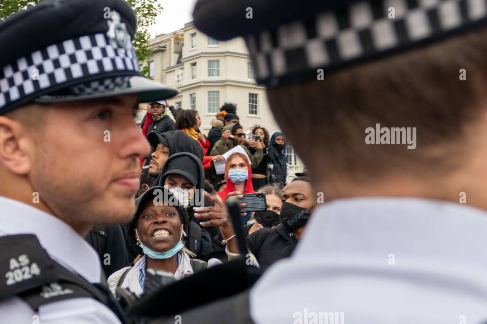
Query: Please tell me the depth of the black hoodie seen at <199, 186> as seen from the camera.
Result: around 425 centimeters
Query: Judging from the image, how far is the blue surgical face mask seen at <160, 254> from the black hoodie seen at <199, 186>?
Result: around 61 centimeters
